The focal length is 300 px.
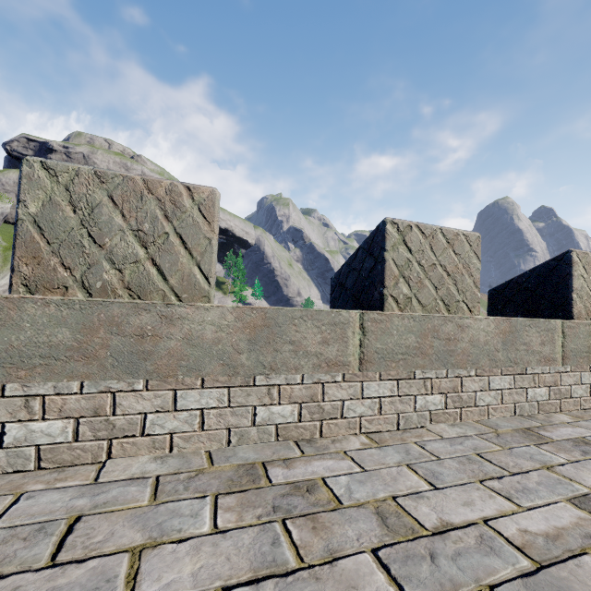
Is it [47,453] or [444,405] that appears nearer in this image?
[47,453]

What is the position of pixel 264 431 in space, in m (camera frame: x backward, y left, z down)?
(-2.27, 0.24, 1.05)

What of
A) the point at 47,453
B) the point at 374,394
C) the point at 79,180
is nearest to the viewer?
the point at 47,453

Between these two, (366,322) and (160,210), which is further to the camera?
(366,322)

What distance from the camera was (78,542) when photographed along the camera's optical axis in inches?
49.9

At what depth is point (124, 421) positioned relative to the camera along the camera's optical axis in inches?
77.3

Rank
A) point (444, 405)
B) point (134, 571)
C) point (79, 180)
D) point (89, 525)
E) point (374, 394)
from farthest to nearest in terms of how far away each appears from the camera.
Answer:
point (444, 405), point (374, 394), point (79, 180), point (89, 525), point (134, 571)

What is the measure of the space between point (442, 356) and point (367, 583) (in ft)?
6.97

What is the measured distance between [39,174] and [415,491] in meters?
3.22

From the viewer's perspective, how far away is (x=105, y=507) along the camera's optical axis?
4.92ft

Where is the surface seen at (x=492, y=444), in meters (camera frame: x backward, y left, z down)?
(-2.40, -1.60, 1.21)

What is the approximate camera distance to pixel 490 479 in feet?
6.25

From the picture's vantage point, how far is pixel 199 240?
2416 mm

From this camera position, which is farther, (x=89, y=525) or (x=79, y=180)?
(x=79, y=180)

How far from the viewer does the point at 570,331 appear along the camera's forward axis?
3.49 metres

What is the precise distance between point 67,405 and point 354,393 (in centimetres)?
206

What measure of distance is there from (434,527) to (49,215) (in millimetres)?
3039

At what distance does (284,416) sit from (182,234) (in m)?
1.66

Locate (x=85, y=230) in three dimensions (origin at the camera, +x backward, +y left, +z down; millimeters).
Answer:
(-2158, 1534, -475)

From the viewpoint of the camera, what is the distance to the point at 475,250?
3.41 meters

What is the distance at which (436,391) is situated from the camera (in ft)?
9.26

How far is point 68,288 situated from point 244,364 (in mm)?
1364

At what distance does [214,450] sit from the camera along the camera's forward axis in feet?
6.97
